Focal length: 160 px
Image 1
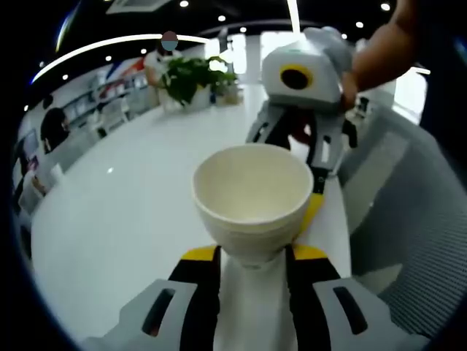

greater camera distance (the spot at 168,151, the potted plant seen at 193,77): potted plant seen at 193,77
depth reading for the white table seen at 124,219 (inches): 7.8
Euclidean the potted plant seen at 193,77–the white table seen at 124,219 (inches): 25.0
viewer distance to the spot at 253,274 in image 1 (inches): 5.7
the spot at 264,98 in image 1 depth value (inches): 34.0
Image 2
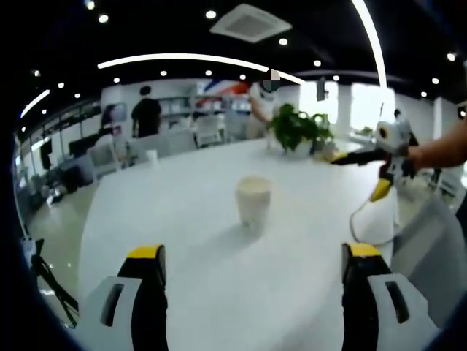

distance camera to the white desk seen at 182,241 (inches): 11.7
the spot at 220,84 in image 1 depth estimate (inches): 26.6
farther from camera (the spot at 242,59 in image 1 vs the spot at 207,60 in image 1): spot at 242,59 in image 1
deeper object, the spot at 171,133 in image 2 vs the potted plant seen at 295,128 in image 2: spot at 171,133 in image 2
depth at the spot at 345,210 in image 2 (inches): 15.6
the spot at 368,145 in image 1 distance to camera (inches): 8.7
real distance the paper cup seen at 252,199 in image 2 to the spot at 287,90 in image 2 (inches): 269.5
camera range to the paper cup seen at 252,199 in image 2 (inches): 11.1
